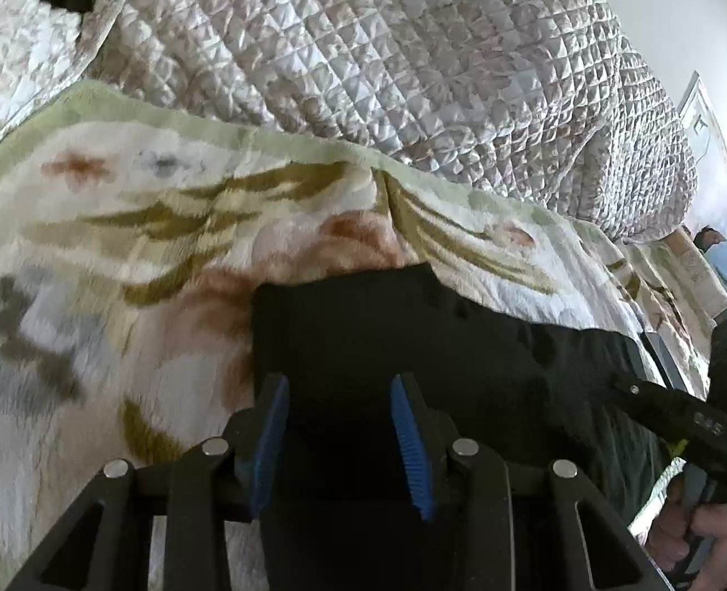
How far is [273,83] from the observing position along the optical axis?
352mm

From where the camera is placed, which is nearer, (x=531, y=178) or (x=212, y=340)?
(x=212, y=340)

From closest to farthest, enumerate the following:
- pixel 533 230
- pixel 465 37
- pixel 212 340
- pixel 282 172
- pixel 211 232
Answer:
pixel 212 340, pixel 211 232, pixel 282 172, pixel 465 37, pixel 533 230

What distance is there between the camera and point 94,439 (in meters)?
0.10

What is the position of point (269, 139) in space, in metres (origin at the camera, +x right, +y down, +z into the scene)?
(-0.104, -0.177, 0.349)

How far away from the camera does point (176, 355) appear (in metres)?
0.15

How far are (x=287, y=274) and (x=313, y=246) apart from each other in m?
0.04

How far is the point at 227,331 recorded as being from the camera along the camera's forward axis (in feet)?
0.57

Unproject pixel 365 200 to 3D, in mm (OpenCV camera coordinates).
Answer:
(3, -87, 304)

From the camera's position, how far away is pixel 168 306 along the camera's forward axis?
16.8 cm

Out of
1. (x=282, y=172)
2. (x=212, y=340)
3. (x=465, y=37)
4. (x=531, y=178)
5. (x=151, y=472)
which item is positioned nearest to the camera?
(x=151, y=472)

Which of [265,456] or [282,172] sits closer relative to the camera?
[265,456]

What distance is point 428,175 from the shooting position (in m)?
0.45

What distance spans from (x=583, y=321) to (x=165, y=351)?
41.2 cm

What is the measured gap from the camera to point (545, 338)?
0.26 metres

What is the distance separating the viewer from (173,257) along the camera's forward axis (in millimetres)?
191

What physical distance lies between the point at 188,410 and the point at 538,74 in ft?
1.85

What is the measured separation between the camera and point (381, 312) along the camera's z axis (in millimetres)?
197

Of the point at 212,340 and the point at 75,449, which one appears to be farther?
the point at 212,340

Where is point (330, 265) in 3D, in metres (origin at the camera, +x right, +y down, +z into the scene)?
(-0.023, -0.020, 0.232)

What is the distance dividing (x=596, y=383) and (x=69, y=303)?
14.84 inches

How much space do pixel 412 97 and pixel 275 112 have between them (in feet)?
0.62

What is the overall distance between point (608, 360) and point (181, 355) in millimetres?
353
